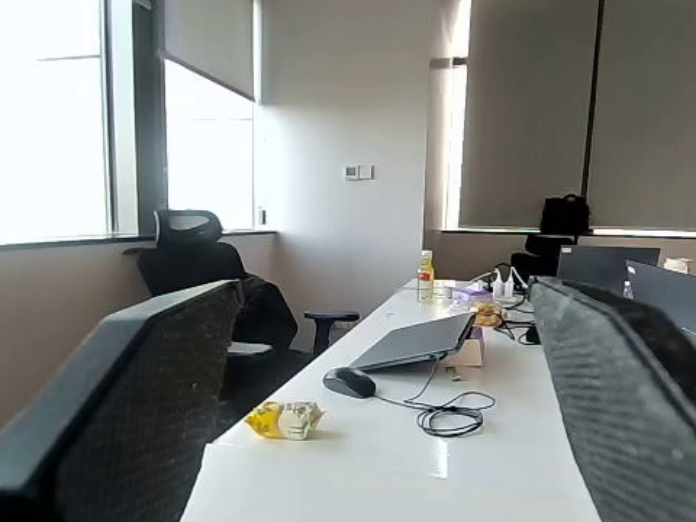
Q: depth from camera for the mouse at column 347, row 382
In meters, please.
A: 0.776
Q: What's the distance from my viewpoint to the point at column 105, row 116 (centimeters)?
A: 175.8
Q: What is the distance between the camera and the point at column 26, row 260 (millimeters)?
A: 1280
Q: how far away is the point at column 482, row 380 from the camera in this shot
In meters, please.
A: 0.852
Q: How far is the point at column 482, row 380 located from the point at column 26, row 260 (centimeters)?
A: 125.5
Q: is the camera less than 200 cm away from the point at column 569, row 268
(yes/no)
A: yes
